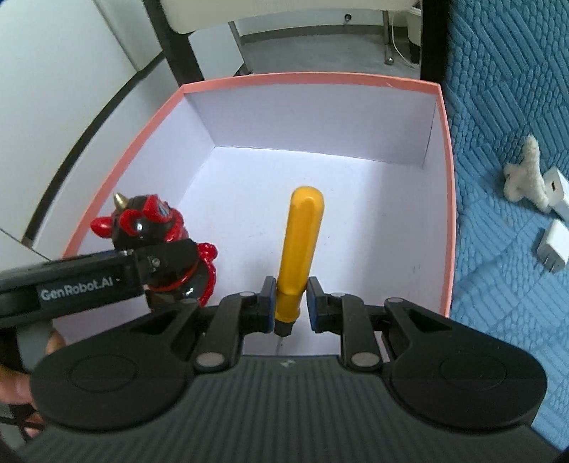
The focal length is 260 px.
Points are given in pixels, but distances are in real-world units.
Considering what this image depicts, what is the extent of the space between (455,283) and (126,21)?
618mm

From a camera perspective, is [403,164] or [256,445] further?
[403,164]

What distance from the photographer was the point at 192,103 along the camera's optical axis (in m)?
0.313

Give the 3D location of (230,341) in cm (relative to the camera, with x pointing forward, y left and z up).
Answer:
(6.4, 1.5, -3.3)

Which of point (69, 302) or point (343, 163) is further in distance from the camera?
point (343, 163)

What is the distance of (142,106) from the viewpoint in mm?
416

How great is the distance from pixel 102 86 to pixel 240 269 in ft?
1.249

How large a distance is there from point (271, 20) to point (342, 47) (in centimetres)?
53.1

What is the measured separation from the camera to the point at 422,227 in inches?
9.76

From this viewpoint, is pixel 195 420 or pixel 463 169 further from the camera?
pixel 463 169

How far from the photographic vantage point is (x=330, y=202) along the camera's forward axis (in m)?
0.291

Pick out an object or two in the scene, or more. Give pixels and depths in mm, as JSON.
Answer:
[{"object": "yellow screwdriver", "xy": [301, 249], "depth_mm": 112}, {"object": "pink box", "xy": [449, 199], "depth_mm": 141}]

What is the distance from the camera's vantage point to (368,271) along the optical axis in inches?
9.52

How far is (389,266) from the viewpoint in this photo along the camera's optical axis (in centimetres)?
23.8

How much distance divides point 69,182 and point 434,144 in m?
0.488

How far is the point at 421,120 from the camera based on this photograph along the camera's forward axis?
0.227m

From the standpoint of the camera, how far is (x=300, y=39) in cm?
140.4

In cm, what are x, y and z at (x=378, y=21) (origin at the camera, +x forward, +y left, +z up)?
(118.8, -54.4, 117.9)
